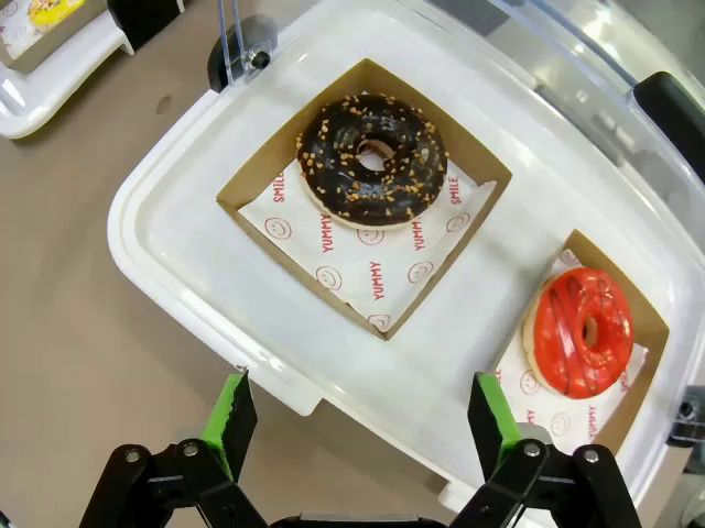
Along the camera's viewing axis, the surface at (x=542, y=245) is 273 millimeters out.
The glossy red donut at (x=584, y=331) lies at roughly 244 millimeters from the camera.
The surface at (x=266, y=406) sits 237 millimeters from the camera.
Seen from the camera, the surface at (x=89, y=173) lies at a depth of 244 millimeters.
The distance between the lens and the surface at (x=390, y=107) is 237 millimeters.
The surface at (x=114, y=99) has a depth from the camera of 255 millimeters.
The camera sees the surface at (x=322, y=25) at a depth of 268 millimeters.
